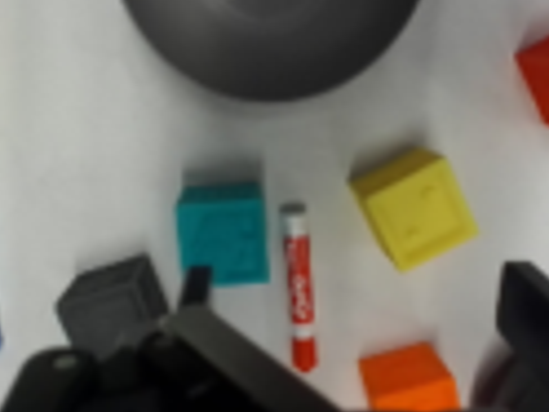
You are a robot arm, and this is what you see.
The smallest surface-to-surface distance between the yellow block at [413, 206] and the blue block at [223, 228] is 0.060 m.
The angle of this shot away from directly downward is 14 degrees.
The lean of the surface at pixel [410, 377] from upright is 9 degrees.
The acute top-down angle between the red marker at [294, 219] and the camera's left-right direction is 86 degrees.
